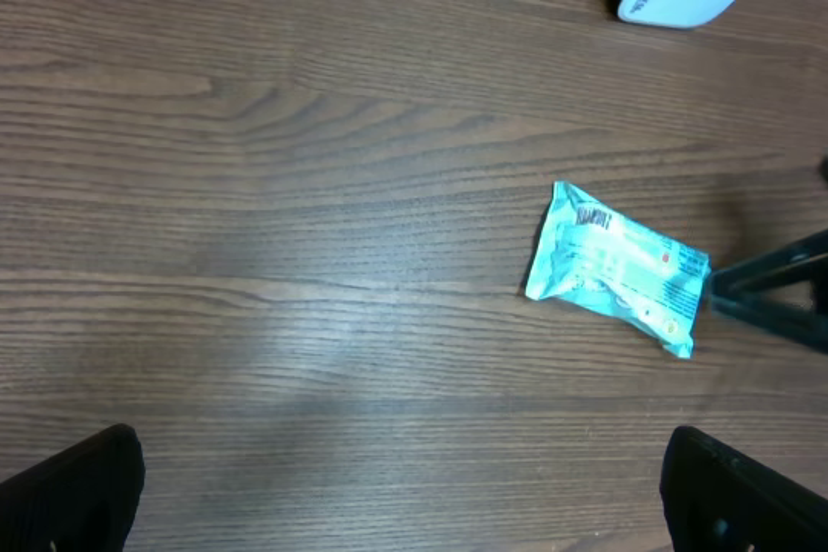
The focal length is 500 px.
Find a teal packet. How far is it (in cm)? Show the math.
Position in the image: (609, 266)
Edge pixels: (604, 314), (640, 224)
Size in pixels = √((640 − 604)² + (314 − 224)²) = 97 px
Real size ≈ 7.1 cm
Depth = focal length × real size ÷ size in pixels = 500 × 7.1 ÷ 97 = 36.6 cm
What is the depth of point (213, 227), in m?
0.290
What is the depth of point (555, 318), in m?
0.336
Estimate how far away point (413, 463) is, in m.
0.301
